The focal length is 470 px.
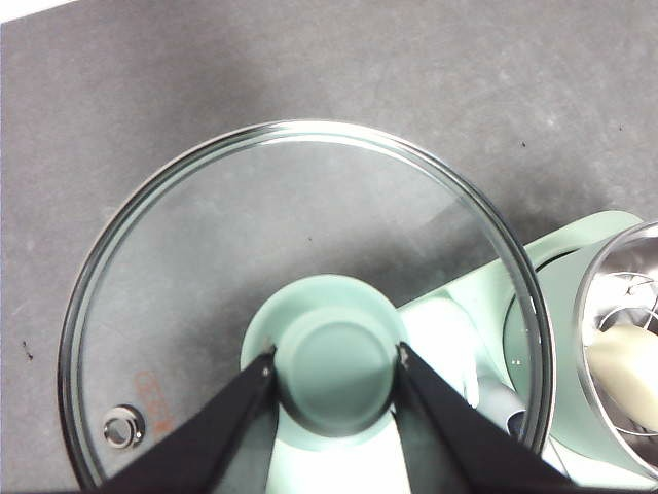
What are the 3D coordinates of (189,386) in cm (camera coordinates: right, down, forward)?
(-11.4, 10.8, 36.5)

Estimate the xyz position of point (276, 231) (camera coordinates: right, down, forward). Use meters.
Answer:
(-0.052, -0.014, 0.399)

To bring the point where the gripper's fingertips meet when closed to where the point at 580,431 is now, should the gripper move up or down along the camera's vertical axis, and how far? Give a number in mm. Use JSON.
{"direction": "down", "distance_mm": 81}

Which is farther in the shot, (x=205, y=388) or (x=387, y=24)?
(x=387, y=24)

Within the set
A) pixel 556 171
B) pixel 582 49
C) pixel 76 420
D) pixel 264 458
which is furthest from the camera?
pixel 582 49

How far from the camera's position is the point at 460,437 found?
0.078 meters

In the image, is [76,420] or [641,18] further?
[641,18]

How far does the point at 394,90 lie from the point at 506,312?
9.10 inches

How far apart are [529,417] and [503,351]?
0.623 ft

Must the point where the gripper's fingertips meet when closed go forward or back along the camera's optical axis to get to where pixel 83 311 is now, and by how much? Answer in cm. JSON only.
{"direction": "forward", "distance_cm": 2.2}

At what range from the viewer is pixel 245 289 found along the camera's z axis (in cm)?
38.5

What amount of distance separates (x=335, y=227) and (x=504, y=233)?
25.1cm

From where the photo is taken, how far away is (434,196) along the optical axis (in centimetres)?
42.4

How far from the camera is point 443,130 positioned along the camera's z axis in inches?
17.28

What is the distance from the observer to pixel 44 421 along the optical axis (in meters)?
0.348

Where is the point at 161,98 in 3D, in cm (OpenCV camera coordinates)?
(-15.5, -13.2, 41.6)

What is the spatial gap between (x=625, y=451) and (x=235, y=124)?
14.48 inches

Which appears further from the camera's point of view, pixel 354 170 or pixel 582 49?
pixel 582 49

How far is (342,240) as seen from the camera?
0.404 meters

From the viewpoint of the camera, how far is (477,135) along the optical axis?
0.441 metres

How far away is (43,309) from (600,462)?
429 millimetres

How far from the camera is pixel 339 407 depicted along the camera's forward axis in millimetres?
106

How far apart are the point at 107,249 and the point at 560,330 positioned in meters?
0.244

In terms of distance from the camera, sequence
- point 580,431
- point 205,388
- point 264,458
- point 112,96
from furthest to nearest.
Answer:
1. point 112,96
2. point 205,388
3. point 580,431
4. point 264,458

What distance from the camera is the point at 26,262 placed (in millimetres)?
372

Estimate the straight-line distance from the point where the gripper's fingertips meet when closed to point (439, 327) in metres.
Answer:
0.197

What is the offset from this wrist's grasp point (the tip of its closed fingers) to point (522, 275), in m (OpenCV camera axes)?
(0.063, -0.020, 0.038)
